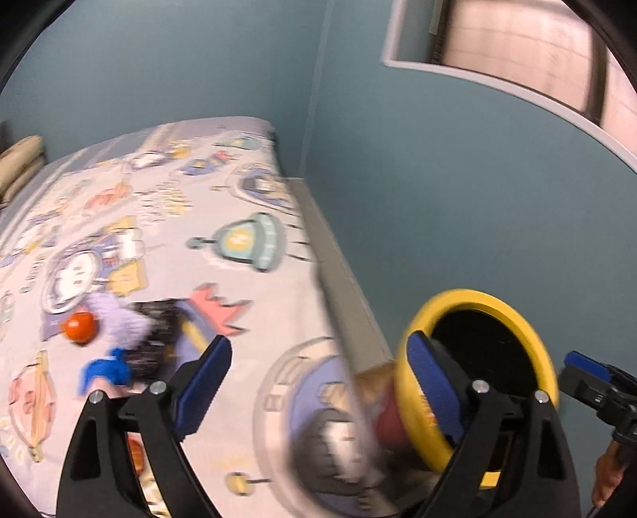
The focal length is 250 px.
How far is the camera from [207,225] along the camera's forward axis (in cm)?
42.3

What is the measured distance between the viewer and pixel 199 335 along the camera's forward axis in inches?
10.83

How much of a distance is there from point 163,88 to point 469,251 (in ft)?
5.587

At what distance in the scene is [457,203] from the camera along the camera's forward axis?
472mm

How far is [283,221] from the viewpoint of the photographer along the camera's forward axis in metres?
0.482

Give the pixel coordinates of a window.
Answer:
[518,52]

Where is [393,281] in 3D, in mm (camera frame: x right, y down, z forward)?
(241, 35, 766)

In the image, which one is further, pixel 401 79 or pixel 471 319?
pixel 401 79

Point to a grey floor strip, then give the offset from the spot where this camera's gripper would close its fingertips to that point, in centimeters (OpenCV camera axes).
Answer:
(339,271), offset (9.0, -3.0, 94.6)

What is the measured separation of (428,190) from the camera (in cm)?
55.7

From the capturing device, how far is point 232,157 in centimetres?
66.6

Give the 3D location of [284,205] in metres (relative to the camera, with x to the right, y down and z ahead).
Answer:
(-0.078, -0.149, 0.542)

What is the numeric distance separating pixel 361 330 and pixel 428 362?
81.6cm

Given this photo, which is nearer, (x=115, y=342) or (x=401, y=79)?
(x=115, y=342)

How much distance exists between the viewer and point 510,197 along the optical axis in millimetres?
334

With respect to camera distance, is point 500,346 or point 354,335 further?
point 354,335

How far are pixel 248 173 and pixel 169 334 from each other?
491 mm

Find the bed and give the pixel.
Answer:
[159,223]

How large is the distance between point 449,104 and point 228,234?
1.867ft

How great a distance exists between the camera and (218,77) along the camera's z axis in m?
1.019
